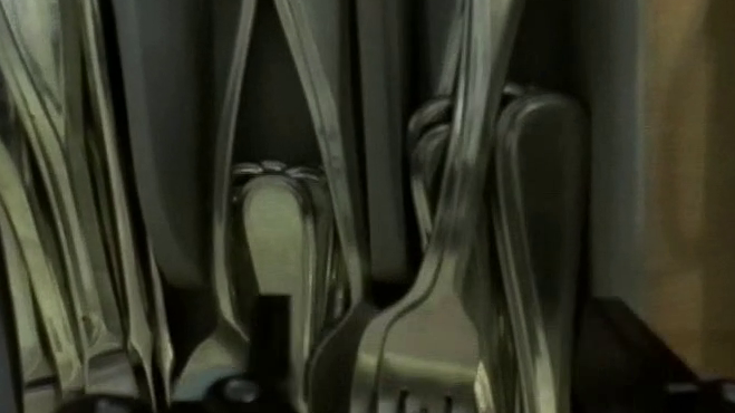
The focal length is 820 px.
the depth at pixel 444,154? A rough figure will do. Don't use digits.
Twenty-two centimetres.
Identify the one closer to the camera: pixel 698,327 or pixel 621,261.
Pixel 621,261.
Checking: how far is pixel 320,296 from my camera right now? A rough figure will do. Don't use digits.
Twenty-four centimetres.
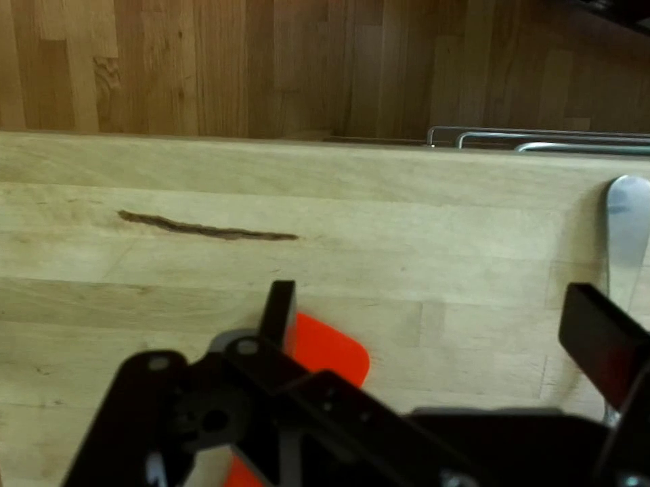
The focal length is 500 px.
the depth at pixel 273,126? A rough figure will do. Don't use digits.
One hundred eleven centimetres.
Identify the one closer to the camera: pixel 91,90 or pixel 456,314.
Pixel 456,314.
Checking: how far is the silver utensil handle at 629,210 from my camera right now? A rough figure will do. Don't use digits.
Twenty-one centimetres.
